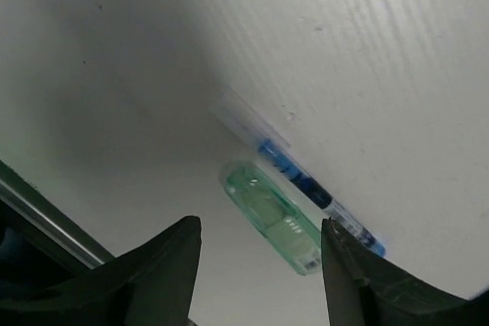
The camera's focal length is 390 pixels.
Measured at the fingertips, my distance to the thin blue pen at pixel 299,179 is 7.2 cm.
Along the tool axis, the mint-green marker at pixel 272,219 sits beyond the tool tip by 4.1 cm.
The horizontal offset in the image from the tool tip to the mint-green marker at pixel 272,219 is 0.6 cm to the right.
